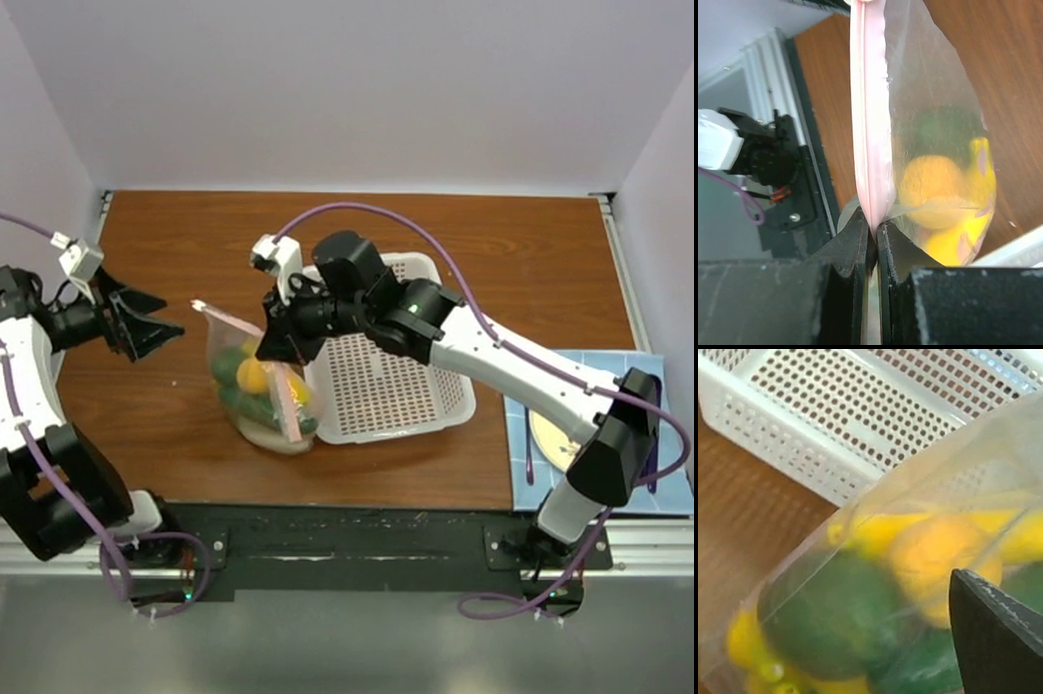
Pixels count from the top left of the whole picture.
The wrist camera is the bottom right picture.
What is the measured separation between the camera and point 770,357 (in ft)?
1.725

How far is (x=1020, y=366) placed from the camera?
545 mm

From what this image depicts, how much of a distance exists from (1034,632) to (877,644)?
174 mm

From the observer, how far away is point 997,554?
0.826 ft

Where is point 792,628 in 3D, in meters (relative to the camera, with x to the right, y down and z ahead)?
(-0.042, 0.056, 0.284)

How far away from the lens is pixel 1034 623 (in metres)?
0.109

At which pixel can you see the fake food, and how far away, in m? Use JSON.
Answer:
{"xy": [916, 574], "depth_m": 0.259}

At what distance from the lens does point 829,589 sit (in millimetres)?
272

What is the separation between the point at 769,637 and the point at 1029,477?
16.1cm

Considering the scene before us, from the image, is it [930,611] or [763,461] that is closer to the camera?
[930,611]

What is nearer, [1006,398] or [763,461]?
[763,461]

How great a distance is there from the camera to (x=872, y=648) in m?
0.273

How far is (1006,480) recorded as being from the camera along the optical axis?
9.42 inches

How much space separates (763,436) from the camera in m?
0.410

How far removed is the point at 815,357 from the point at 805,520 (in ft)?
0.645

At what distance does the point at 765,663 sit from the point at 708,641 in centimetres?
8.6

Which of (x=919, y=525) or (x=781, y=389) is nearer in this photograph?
(x=919, y=525)

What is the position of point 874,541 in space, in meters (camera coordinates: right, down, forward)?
(0.002, 0.010, 0.262)
